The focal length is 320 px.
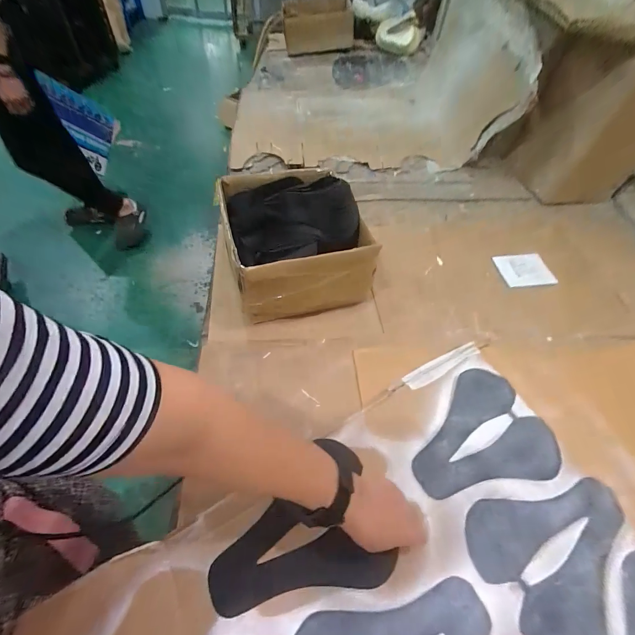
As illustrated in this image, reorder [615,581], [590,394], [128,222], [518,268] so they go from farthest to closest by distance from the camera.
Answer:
1. [128,222]
2. [518,268]
3. [590,394]
4. [615,581]

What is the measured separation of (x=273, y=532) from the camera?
1.445 feet

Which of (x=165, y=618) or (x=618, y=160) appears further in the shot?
(x=618, y=160)

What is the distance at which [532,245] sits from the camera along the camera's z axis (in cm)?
83.5

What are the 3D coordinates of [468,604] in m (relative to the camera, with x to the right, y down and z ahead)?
(0.189, 0.360, 0.403)

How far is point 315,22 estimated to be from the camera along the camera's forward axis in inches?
58.36

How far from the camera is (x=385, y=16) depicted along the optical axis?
1456mm

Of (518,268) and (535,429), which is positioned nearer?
(535,429)

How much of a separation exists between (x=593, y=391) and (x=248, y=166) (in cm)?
102.0

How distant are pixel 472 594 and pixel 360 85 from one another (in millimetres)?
1694

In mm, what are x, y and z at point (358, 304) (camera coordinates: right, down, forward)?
(88, -28, 694)

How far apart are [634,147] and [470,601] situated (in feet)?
4.057

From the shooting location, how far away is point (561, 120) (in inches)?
35.86

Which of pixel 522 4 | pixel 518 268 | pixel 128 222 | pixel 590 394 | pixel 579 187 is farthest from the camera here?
pixel 128 222

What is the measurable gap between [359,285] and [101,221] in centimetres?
198.0

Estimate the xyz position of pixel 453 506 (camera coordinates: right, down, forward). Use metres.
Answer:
(0.198, 0.276, 0.470)

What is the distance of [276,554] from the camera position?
426 millimetres

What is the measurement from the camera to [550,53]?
0.852 meters

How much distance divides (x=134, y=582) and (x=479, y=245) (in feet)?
3.090

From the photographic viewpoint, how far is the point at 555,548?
44.5 centimetres

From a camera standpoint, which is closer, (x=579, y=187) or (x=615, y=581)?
(x=615, y=581)

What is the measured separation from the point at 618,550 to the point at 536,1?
1.258 meters

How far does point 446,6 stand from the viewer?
131.9cm
